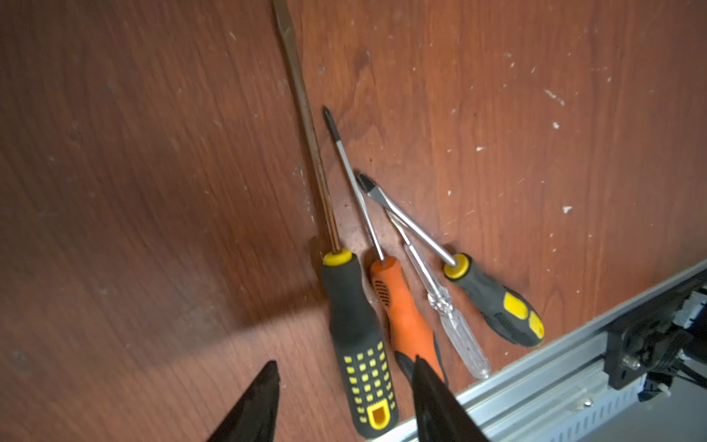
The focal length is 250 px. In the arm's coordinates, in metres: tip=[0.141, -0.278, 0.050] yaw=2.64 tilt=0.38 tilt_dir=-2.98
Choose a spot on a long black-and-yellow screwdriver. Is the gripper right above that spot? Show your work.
Long black-and-yellow screwdriver: at (355, 325)
Going straight down, the gripper lands at: (328, 326)
Error right in the image ≈ 0.012 m
Error up in the image ≈ 0.002 m
Image right, in the arm's axes = (cos(yaw), sin(yaw)) = (cos(2.64), sin(2.64)) = (-0.877, 0.481)
Image up, in the arm's axes = (-sin(yaw), cos(yaw)) = (-0.481, -0.877)
Move = error right * image right + error up * image up = 0.012 * (-0.877, 0.481) + 0.002 * (-0.481, -0.877) = (-0.011, 0.004) m
Goal = tip + move = (0.141, -0.278) + (-0.011, 0.004) = (0.130, -0.274) m
Length of the move = sqrt((-0.011)^2 + 0.004^2) = 0.012 m
Lined up (within 0.02 m)? 0.012 < 0.02, so yes
